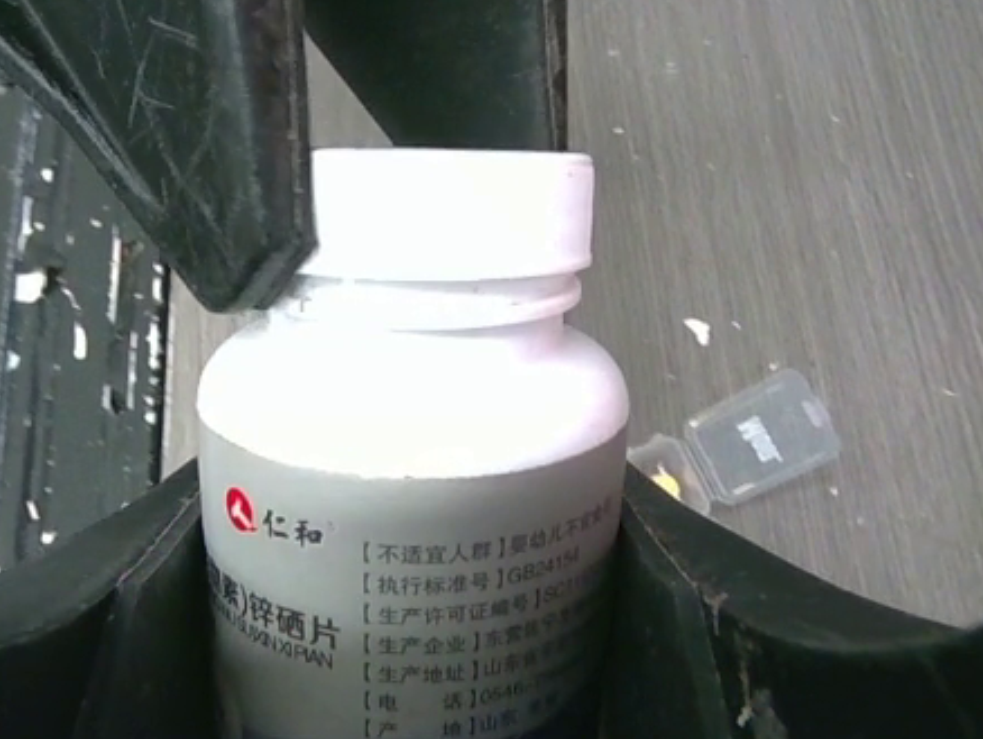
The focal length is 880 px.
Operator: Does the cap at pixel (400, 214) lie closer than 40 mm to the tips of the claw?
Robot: no
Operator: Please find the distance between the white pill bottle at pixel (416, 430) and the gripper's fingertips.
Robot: 65 mm
